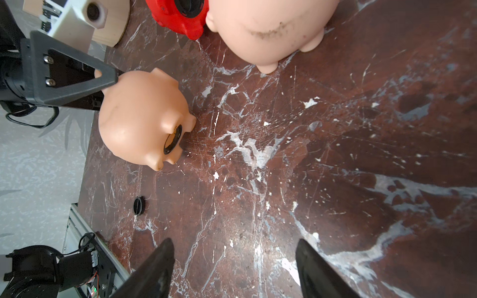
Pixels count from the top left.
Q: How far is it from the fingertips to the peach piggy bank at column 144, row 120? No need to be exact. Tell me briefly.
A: 16 centimetres in a straight line.
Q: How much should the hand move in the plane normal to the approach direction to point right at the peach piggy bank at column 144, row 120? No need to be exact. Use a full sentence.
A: It's 10 centimetres to the left and 3 centimetres up in the gripper's frame.
